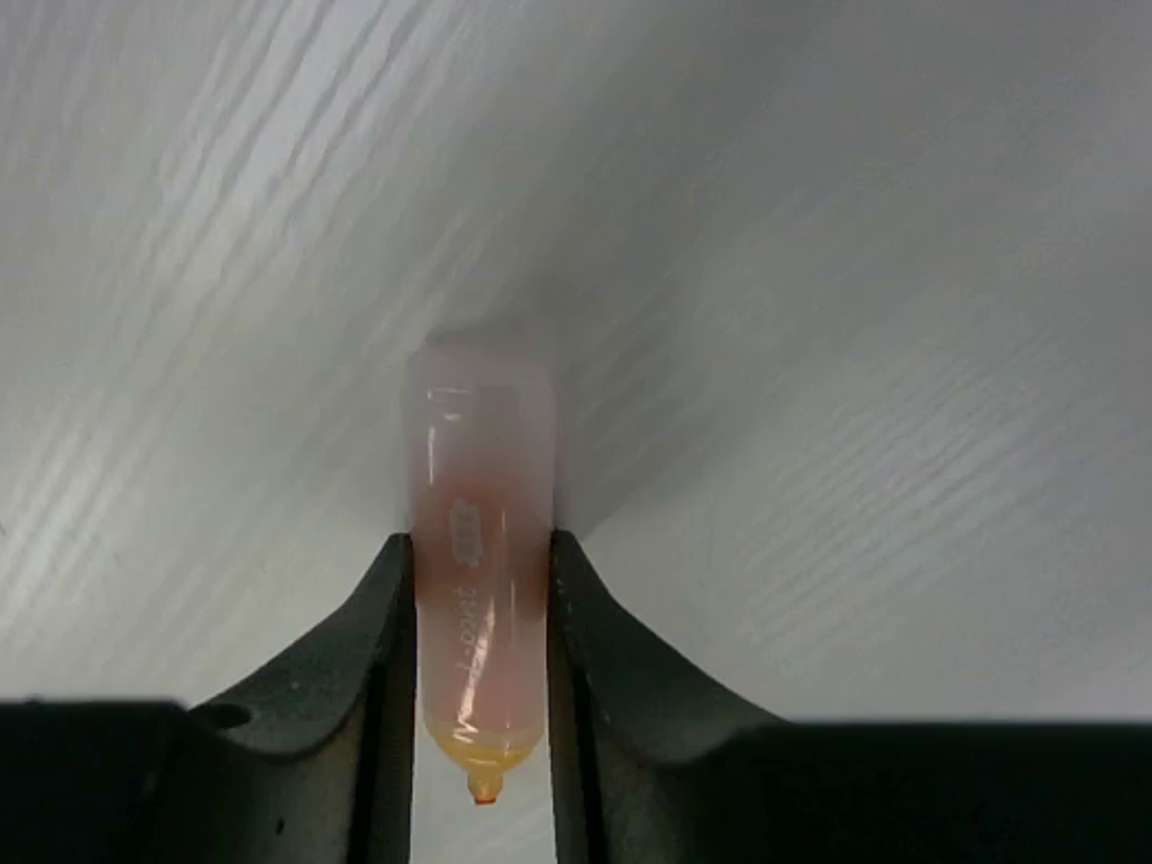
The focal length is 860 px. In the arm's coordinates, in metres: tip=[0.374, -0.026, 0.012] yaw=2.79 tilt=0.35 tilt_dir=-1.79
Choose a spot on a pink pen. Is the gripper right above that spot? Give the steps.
Pink pen: at (479, 481)
Where the gripper would land: (481, 549)
Offset right in the picture ≈ 0.000 m
Offset up in the picture ≈ 0.016 m
Picture right, in the arm's axes = (cos(yaw), sin(yaw)) = (cos(2.79), sin(2.79)) = (-0.939, 0.344)
Picture up, in the arm's axes = (-sin(yaw), cos(yaw)) = (-0.344, -0.939)
Move = offset right * picture right + offset up * picture up = 0.000 * (-0.939, 0.344) + 0.016 * (-0.344, -0.939) = (-0.006, -0.015) m
Target = tip + move = (0.374, -0.026) + (-0.006, -0.015) = (0.368, -0.041) m
Length of the move = sqrt((-0.006)^2 + (-0.015)^2) = 0.016 m
Lined up (within 0.02 m)? 0.016 < 0.02, so yes
